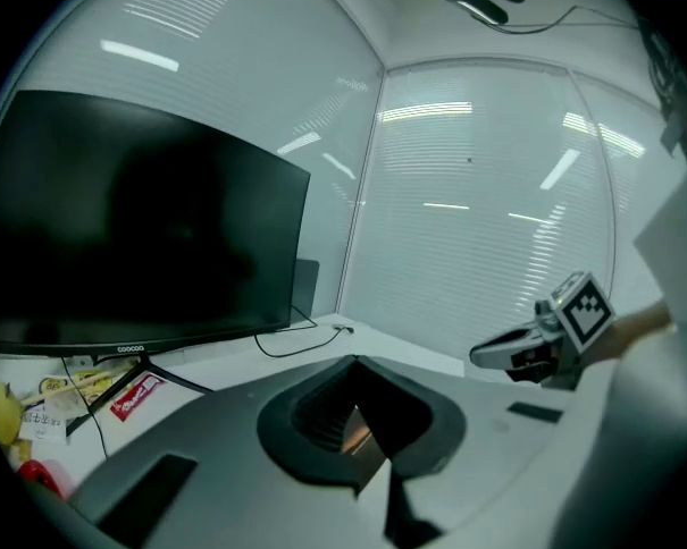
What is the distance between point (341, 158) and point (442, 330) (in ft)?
2.79

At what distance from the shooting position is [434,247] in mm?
637

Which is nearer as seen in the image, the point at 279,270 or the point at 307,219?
the point at 279,270

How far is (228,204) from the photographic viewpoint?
0.25m

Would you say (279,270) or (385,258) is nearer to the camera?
(279,270)

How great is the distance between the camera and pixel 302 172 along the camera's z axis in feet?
1.13

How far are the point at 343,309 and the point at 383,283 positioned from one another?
25.7 cm

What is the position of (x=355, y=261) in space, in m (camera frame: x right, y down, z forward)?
(0.062, -0.065, 0.844)

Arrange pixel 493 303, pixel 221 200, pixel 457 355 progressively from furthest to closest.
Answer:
pixel 457 355, pixel 493 303, pixel 221 200

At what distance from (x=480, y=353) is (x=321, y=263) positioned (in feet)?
2.09

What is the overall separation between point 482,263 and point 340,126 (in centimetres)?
81.6

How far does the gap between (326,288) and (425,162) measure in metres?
0.74

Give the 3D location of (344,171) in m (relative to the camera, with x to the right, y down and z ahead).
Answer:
(0.003, -0.468, 0.710)

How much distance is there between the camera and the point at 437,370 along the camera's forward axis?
0.47m

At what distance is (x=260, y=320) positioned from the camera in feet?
1.09

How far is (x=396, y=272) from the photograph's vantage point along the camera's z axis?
72.7 centimetres

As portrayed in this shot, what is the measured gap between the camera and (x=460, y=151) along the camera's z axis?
0.55 meters

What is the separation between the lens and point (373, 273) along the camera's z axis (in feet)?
2.59

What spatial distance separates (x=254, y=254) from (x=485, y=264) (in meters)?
0.73

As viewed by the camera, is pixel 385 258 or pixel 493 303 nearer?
pixel 493 303

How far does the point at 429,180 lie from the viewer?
0.64 metres

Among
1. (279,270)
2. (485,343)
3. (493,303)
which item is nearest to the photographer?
(485,343)

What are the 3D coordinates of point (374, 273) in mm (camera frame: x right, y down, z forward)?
(143, -3, 788)
